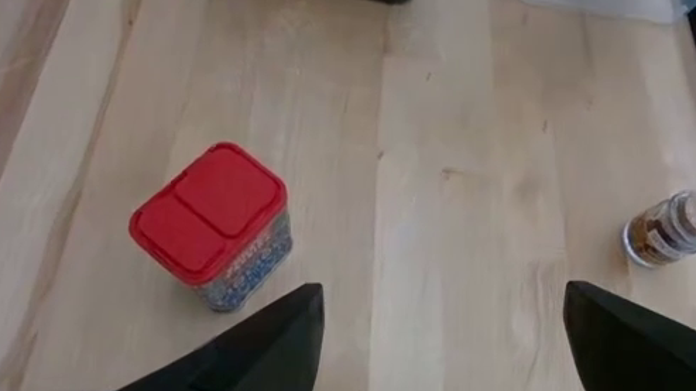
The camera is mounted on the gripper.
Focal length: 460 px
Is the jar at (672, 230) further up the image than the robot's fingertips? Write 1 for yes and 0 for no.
1.

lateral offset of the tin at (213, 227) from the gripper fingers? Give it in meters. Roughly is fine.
Left: 0.10 m.

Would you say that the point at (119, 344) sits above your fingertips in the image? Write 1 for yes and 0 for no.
0.

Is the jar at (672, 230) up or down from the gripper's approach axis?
Down.

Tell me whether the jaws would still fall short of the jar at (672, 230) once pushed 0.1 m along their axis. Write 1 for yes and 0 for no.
1

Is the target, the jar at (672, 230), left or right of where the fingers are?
Right.

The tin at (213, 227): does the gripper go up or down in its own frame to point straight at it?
Down.

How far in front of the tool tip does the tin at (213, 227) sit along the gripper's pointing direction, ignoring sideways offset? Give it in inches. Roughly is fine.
~4 in.

